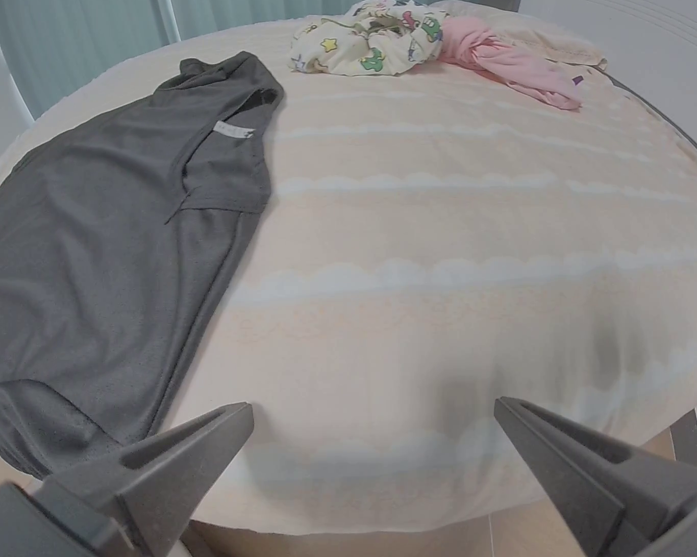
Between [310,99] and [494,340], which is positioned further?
[310,99]

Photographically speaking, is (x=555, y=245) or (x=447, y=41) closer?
(x=555, y=245)

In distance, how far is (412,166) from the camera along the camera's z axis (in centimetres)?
17.6

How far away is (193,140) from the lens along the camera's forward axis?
208 millimetres

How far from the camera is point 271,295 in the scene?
0.12m

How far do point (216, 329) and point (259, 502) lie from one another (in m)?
0.08

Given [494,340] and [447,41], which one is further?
[447,41]

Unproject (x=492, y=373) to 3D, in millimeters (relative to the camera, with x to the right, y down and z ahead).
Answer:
(61, 41, 100)

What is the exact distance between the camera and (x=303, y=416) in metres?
0.10

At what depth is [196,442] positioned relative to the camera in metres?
0.06

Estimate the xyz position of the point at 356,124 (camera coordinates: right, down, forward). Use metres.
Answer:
(0.006, -0.135, 0.213)

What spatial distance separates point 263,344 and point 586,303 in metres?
0.17

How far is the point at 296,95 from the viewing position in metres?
0.26

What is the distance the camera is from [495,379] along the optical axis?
99mm

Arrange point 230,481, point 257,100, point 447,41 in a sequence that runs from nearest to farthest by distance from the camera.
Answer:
point 230,481
point 257,100
point 447,41

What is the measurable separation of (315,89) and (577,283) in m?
0.32

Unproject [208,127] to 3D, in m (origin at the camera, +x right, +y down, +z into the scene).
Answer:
(-0.137, -0.145, 0.219)

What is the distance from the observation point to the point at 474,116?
225mm

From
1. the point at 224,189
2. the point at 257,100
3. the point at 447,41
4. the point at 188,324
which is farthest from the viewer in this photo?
the point at 447,41

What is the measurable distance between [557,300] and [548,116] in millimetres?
286

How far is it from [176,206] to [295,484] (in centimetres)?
17.3

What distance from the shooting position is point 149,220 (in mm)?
149

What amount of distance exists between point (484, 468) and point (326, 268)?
114 millimetres
